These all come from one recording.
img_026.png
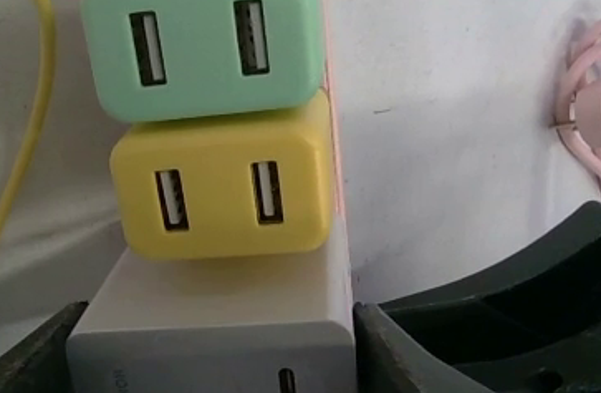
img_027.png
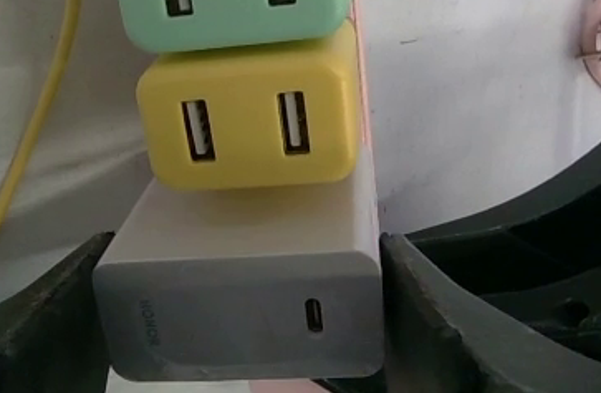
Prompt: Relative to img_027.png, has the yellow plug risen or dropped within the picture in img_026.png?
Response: dropped

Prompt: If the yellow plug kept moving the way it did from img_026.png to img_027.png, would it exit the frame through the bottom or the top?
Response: the top

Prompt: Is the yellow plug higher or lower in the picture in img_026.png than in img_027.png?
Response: lower

